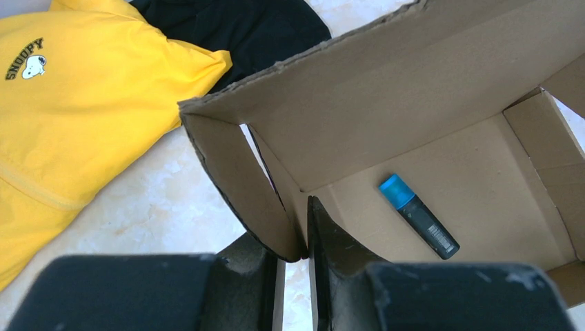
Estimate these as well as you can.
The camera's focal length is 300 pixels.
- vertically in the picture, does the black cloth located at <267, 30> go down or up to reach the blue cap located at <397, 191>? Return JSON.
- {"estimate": "down"}
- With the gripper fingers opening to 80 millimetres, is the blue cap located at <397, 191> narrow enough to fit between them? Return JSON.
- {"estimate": true}
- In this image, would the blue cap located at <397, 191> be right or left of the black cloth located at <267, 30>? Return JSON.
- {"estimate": "right"}
